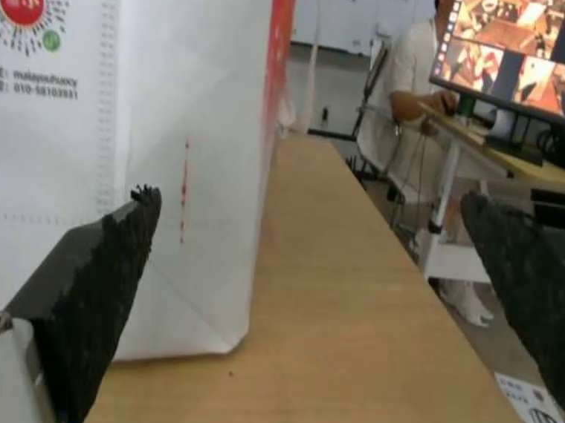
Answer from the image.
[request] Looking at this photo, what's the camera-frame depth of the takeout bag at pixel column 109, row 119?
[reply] It's about 23.1cm away.
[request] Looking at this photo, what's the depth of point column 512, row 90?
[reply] It's about 115.7cm away.
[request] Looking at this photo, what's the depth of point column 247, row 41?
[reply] It's about 24.8cm away.
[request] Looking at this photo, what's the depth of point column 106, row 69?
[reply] It's about 22.4cm away.
